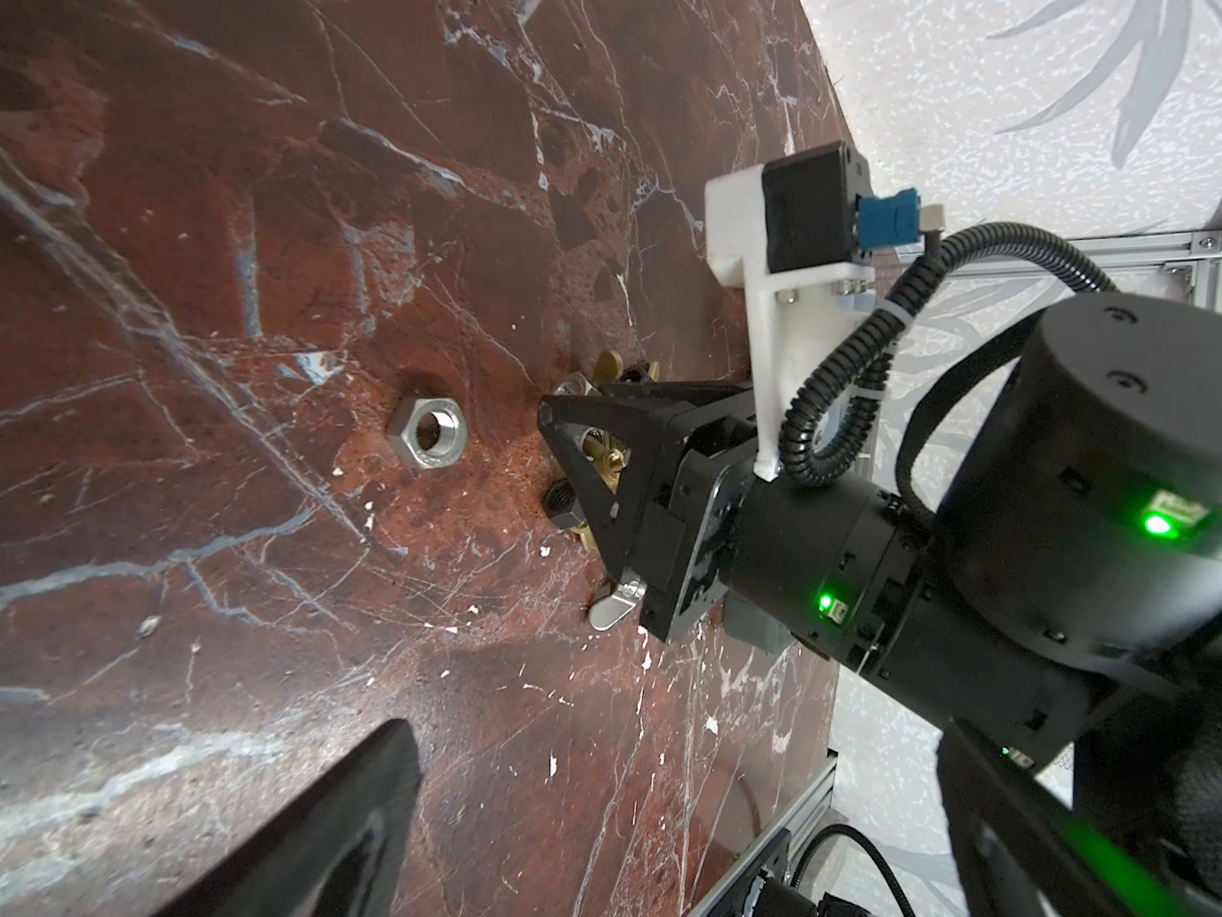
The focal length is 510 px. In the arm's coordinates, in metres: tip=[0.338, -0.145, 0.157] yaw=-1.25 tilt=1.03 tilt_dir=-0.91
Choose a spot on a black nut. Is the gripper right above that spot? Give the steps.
Black nut: pixel (560, 504)
Where the gripper would land: (321, 577)
Error right in the image ≈ 0.097 m
Error up in the image ≈ 0.003 m
Image right, in the arm's axes = (cos(yaw), sin(yaw)) = (cos(-1.25), sin(-1.25)) = (0.315, -0.949)
Image up, in the arm's axes = (-sin(yaw), cos(yaw)) = (0.949, 0.315)
Move = error right × image right + error up × image up = 0.097 × (0.315, -0.949) + 0.003 × (0.949, 0.315) = (0.033, -0.091) m
Goal = tip + move = (0.338, -0.145) + (0.033, -0.091) = (0.371, -0.236) m
Distance to move = √(0.033² + (-0.091)²) = 0.097 m
Lined up (within 0.02 m)? 0.097 ≥ 0.02, so no
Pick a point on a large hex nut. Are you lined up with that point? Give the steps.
Large hex nut: pixel (428, 431)
Where the gripper would land: (321, 577)
Error right in the image ≈ 0.040 m
Error up in the image ≈ 0.041 m
Image right, in the arm's axes = (cos(yaw), sin(yaw)) = (cos(-1.25), sin(-1.25)) = (0.315, -0.949)
Image up, in the arm's axes = (-sin(yaw), cos(yaw)) = (0.949, 0.315)
Move = error right × image right + error up × image up = 0.040 × (0.315, -0.949) + 0.041 × (0.949, 0.315) = (0.052, -0.025) m
Goal = tip + move = (0.338, -0.145) + (0.052, -0.025) = (0.390, -0.170) m
Distance to move = √(0.052² + (-0.025)²) = 0.058 m
Lined up (within 0.02 m)? 0.058 ≥ 0.02, so no
